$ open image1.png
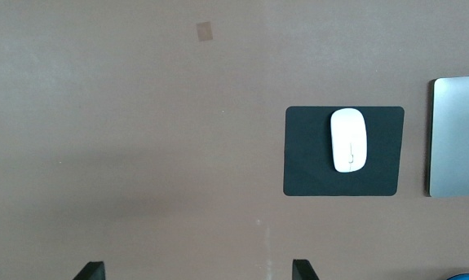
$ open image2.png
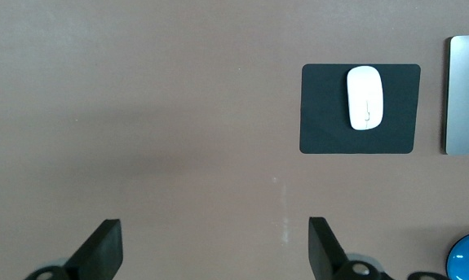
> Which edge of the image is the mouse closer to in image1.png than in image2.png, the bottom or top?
bottom
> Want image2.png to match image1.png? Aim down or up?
up
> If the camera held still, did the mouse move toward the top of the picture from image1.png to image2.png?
yes
